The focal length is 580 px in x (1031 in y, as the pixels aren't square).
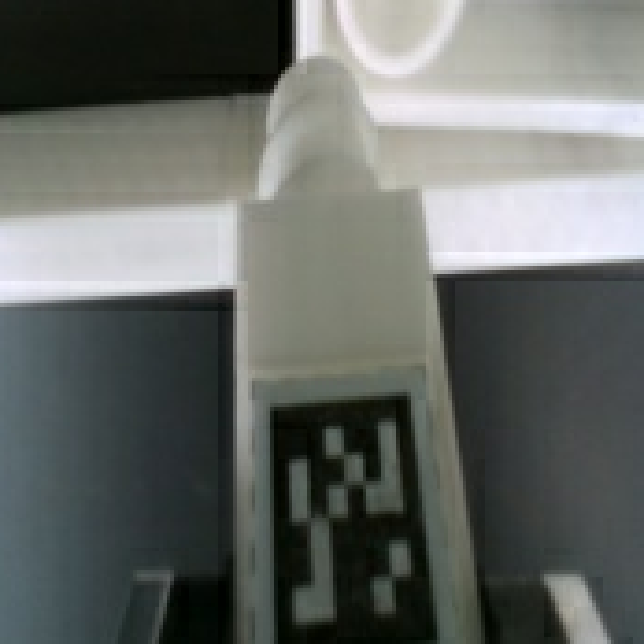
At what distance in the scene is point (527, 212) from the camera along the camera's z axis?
178 mm

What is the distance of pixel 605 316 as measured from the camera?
0.242m

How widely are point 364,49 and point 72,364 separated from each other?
0.530 feet

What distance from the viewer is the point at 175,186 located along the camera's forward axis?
18.2cm

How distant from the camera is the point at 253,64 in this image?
190 millimetres

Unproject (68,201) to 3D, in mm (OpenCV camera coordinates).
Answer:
(-79, -21, 181)

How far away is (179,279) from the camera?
18.8 centimetres

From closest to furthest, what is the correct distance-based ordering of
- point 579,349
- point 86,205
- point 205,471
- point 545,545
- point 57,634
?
point 86,205
point 579,349
point 205,471
point 545,545
point 57,634

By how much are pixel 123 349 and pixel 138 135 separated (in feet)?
0.251

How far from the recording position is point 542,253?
184mm

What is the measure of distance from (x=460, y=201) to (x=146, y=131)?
102 millimetres

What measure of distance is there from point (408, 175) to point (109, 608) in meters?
0.259

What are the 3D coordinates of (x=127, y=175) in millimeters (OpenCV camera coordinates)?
(-62, -26, 184)

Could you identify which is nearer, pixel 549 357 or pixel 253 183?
pixel 253 183

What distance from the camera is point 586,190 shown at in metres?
0.175

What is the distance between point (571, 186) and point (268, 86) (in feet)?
0.315

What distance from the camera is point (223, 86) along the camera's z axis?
0.194m

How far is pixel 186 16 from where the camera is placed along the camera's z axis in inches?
7.19

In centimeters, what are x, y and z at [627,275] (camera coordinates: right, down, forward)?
(12.0, -1.0, 23.2)

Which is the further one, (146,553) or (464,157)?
(146,553)

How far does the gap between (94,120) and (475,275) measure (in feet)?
0.475

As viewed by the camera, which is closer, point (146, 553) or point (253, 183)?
point (253, 183)

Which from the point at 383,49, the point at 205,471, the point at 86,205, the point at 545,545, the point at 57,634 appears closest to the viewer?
the point at 383,49
